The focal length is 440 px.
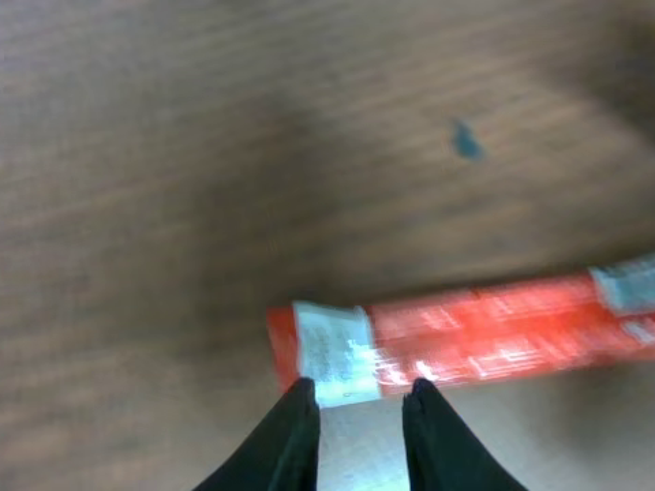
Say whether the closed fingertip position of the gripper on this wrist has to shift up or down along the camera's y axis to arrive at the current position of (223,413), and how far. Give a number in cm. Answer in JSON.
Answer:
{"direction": "down", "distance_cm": 2.3}

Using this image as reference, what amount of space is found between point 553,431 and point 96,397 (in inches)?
6.18

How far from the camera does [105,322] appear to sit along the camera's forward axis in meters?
0.16

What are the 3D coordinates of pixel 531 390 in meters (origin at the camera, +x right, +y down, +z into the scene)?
(0.072, 0.051, 0.151)

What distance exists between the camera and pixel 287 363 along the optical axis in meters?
0.15

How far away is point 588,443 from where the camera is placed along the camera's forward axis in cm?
14.7

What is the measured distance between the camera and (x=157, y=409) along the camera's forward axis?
15.2 cm

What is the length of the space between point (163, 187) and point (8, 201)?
5.5cm

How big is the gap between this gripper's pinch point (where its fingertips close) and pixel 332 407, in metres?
0.06

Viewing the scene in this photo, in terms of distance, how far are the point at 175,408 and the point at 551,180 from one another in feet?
0.52

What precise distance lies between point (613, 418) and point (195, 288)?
154 millimetres

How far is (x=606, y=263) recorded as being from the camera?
157 mm

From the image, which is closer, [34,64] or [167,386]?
[167,386]

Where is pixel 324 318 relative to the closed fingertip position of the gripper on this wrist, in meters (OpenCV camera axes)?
(-0.006, -0.008, 0.060)

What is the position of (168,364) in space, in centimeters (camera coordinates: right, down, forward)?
(-5.4, 4.1, 15.5)

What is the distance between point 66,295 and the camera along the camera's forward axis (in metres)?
0.16

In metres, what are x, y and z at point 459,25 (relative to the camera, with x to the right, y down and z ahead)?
(0.053, -0.089, 0.174)

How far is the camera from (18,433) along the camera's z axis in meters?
0.15

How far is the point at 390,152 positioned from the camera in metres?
0.17

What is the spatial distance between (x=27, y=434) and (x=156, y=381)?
44mm

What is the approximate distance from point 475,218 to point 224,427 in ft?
0.38

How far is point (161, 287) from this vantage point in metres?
0.16

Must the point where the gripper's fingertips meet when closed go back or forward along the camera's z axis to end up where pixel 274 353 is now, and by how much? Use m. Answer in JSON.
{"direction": "forward", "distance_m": 0.059}

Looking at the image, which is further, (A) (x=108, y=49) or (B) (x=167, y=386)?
(A) (x=108, y=49)
